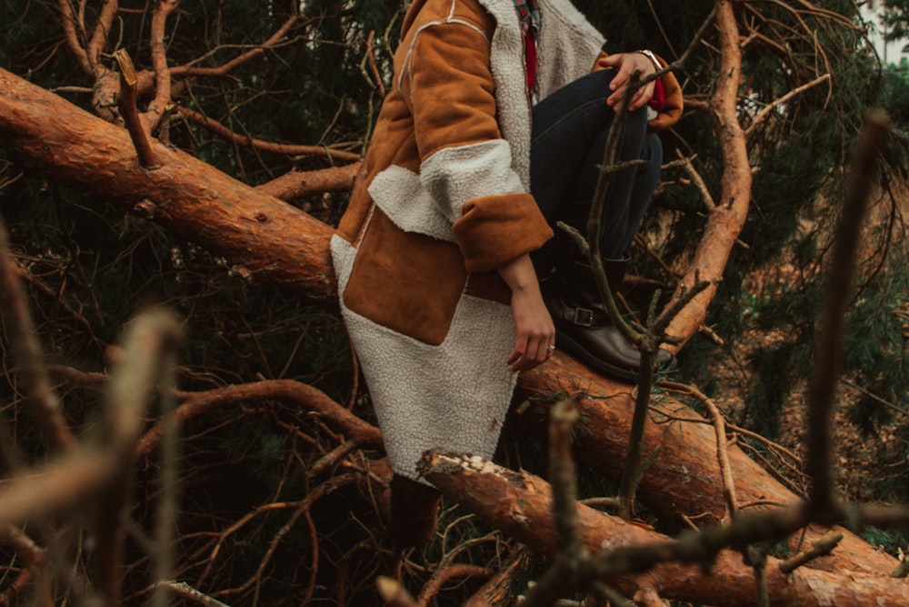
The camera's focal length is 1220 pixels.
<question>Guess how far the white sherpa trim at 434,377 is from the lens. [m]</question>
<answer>In this image, the depth of the white sherpa trim at 434,377 is roughly 2.508m.</answer>
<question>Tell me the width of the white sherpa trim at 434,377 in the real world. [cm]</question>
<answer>From the image, the width of the white sherpa trim at 434,377 is estimated at 35.5cm.</answer>
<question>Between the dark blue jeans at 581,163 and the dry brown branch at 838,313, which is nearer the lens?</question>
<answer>Of the dry brown branch at 838,313 and the dark blue jeans at 581,163, the camera is closer to the dry brown branch.</answer>
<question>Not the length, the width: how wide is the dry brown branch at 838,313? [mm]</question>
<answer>The width of the dry brown branch at 838,313 is 21mm.</answer>
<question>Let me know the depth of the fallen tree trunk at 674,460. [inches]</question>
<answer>The camera is separated from the fallen tree trunk at 674,460 by 97.3in.</answer>
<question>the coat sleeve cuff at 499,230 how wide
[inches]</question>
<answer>The physical width of the coat sleeve cuff at 499,230 comes out to 6.7in.</answer>
